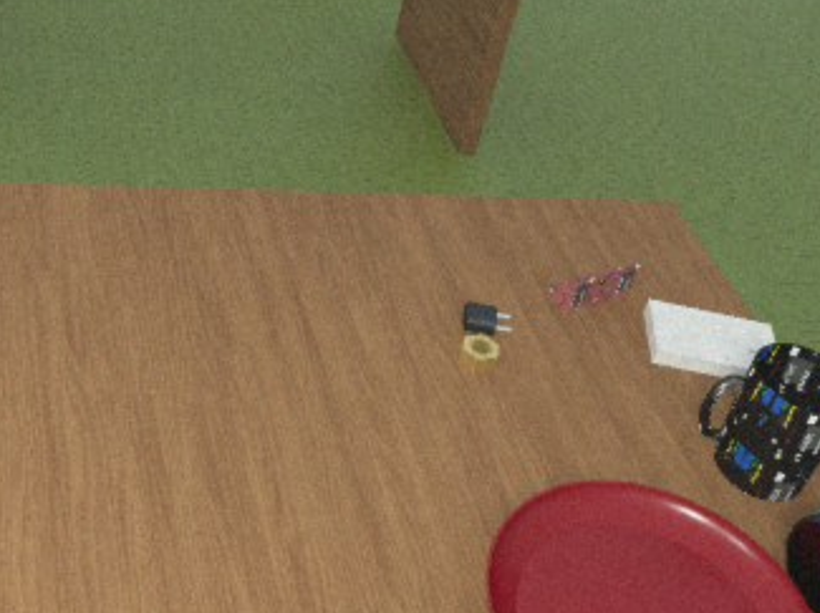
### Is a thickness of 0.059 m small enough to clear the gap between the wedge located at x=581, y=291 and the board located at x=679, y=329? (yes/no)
no

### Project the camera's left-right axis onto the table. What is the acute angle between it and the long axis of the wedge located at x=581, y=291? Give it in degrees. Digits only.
36

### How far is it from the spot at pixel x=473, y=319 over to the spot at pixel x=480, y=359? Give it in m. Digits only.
0.057

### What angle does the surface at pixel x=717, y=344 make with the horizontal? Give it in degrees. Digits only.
2

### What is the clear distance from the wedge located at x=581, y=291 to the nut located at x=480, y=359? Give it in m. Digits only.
0.120

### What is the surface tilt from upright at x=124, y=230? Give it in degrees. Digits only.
90

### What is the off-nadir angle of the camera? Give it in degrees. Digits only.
53

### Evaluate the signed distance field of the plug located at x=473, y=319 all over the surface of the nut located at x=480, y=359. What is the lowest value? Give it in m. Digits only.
0.018

